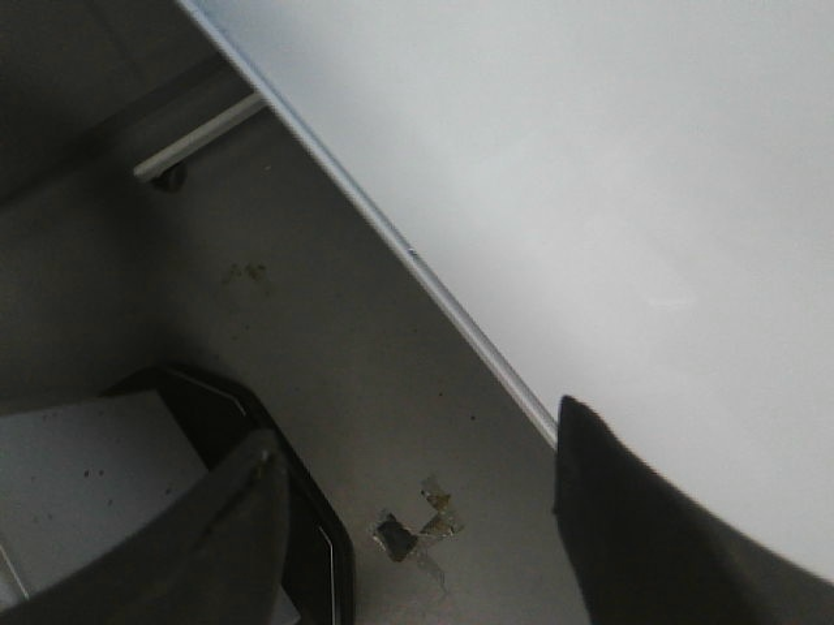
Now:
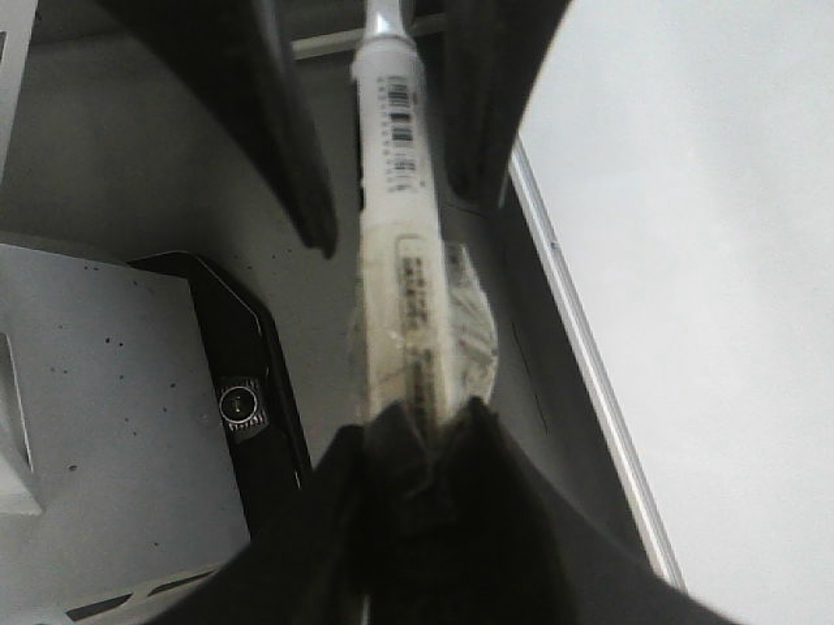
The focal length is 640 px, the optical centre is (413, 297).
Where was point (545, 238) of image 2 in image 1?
[405, 244]
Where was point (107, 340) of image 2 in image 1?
[86, 474]
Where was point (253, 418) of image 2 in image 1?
hidden
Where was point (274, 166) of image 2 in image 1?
moved
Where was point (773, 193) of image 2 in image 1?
[544, 142]
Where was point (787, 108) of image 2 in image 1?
[525, 69]
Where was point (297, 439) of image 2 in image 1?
[314, 496]
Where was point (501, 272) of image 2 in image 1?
hidden
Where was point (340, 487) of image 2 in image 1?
on the gripper
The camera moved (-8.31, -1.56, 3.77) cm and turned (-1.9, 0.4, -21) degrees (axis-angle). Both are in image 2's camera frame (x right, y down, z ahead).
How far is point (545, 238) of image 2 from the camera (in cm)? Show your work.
In image 1: (405, 244)
Lens distortion: small
Without the rotation = (405, 244) rotated by (1.9, -0.4, 21) degrees = (424, 223)
Shift in x = 424 - 545 = -121 px
Pixels from centre = 424 - 413 = 11 px
Depth = (focal length * move right - pixels from centre * move ahead) / shift = (640 * (-8.31) - 11 * 3.77) / (-121) = (-5318.4 - 41.47) / (-121) = -5359.87 / (-121) = 44.3 cm
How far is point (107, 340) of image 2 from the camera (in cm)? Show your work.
In image 1: (86, 474)
Lens distortion: small
Without the rotation = (86, 474) rotated by (1.9, -0.4, 21) degrees = (44, 323)
Shift in x = 44 - 107 = -63 px
Pixels from centre = 44 - 413 = -369 px
Depth = (focal length * move right - pixels from centre * move ahead) / shift = (640 * (-8.31) - (-369) * 3.77) / (-63) = (-5318.4 - (-1391.13)) / (-63) = -3927.27 / (-63) = 62.3 cm
